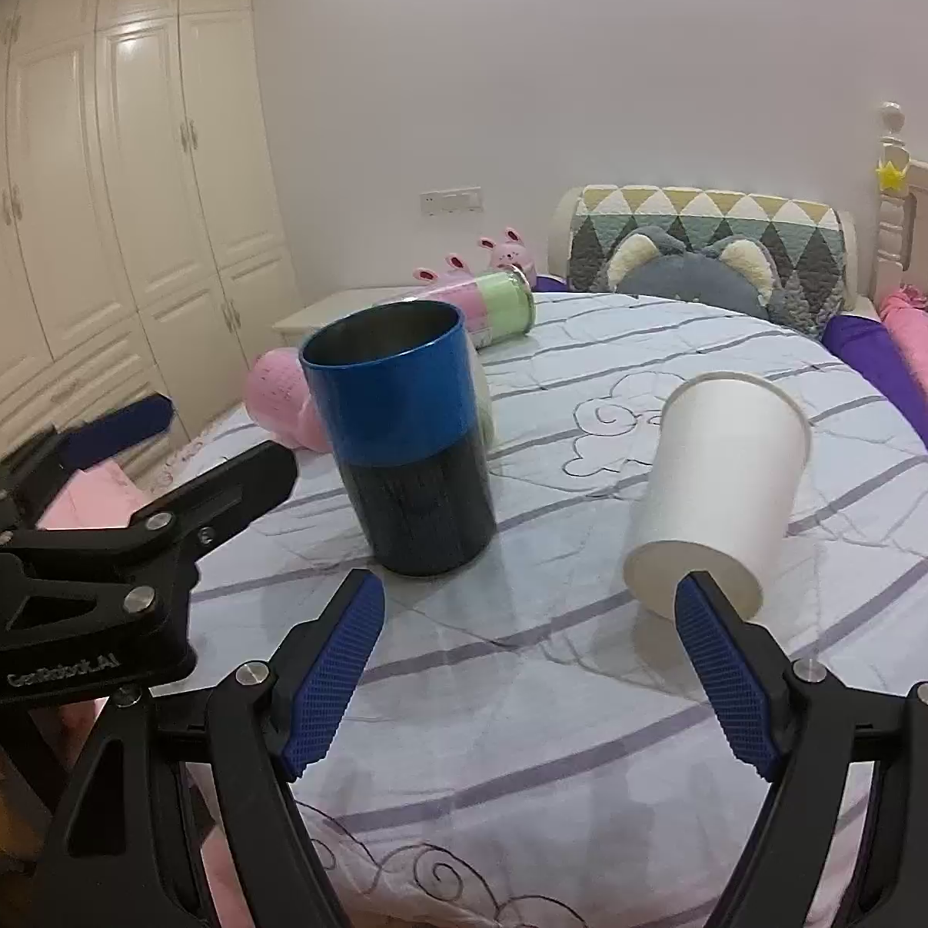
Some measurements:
[request] Tell me how wide the tall blue-and-black metal cup at (388,374) is.
[reply] 5.8cm
[request] How far is the tall blue-and-black metal cup at (388,374) located from the white paper cup at (734,437)?
[reply] 12.6cm
[request] What is the length of the tall blue-and-black metal cup at (388,374) at its widest or tallest, whichever is longer?
[reply] 12.0cm
